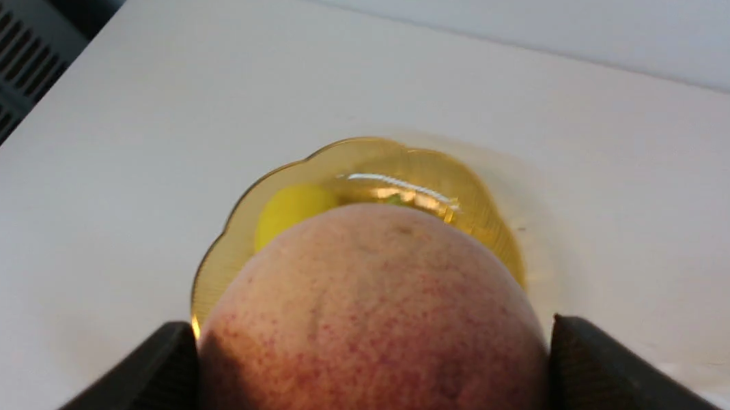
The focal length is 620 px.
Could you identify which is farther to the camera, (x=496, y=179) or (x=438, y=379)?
(x=496, y=179)

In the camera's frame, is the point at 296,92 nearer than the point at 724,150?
No

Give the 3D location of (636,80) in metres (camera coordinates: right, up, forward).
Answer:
(0.219, 0.100, 0.506)

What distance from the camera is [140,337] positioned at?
52.6 centimetres

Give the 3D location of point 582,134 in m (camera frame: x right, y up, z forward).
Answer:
(0.172, 0.056, 0.496)

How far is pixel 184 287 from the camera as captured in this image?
54.0cm

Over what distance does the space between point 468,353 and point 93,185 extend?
62.5 cm

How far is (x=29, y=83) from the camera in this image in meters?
0.982

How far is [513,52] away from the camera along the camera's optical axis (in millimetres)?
562

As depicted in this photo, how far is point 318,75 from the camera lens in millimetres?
628

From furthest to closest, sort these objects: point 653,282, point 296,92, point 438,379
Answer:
point 296,92 → point 653,282 → point 438,379

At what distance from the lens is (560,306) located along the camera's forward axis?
0.431 metres

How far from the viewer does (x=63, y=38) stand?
1021 mm

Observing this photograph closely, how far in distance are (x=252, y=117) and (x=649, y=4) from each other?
36.7 centimetres

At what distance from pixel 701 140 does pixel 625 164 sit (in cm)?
5.4

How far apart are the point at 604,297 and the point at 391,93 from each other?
0.268m

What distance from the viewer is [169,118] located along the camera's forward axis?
2.184ft

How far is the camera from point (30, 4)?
956 mm

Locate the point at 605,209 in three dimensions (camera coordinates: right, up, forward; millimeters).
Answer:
(175, -3, 457)

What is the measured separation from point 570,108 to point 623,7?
0.287 feet

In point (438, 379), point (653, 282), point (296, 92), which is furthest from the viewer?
point (296, 92)

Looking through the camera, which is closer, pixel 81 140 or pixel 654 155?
pixel 654 155

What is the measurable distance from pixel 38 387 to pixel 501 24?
50.9 cm
